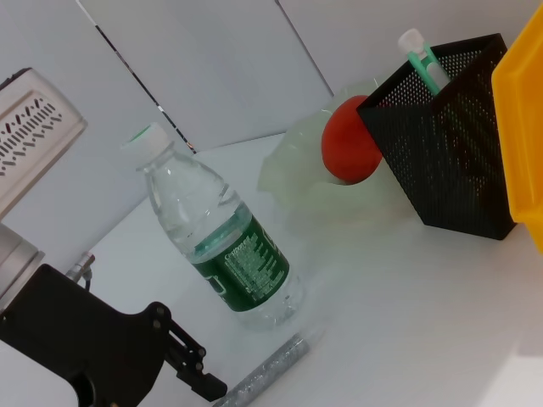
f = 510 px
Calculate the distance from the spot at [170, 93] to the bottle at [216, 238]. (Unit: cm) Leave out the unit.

60.1

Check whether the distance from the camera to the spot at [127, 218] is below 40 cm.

No.

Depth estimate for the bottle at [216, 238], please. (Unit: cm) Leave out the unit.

36.3

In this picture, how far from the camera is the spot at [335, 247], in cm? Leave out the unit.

44.3

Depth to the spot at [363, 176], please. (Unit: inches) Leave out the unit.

19.1

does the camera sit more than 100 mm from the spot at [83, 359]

Yes.

